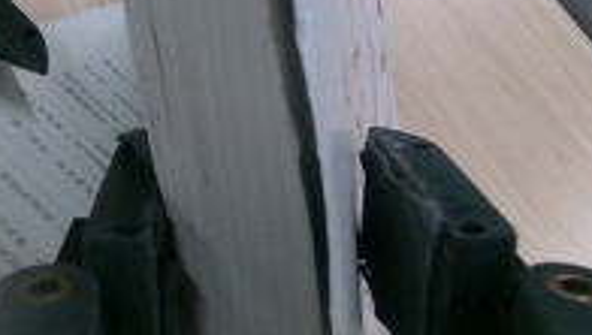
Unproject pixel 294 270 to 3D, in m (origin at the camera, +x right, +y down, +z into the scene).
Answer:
(0.000, 0.012, 0.079)

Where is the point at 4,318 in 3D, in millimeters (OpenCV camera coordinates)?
(-28, 15, 62)

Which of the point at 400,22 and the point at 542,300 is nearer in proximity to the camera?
the point at 542,300

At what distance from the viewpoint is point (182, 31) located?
74 mm

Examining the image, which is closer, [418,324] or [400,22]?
[418,324]

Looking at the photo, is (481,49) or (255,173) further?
(481,49)

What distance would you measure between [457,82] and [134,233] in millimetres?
329

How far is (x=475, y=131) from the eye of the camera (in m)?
0.368

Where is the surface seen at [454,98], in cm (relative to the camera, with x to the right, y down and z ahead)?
(8.6, -3.9, 37.4)

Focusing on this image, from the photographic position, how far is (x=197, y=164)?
0.079m

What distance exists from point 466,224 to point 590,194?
1.153ft

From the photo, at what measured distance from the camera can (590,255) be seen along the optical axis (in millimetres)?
372

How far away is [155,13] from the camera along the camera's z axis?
0.075 metres

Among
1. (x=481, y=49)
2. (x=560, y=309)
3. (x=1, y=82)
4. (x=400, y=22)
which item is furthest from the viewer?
(x=481, y=49)

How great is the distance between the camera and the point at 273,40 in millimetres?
72

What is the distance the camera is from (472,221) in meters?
0.079

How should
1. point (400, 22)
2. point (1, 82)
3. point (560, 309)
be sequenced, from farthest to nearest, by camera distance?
point (400, 22)
point (1, 82)
point (560, 309)

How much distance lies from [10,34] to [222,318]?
120mm

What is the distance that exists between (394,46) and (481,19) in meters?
0.087

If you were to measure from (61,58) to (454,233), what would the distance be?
0.563ft

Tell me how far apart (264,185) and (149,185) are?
18 mm

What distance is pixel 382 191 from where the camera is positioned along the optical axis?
92mm

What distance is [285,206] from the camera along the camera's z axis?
77 millimetres
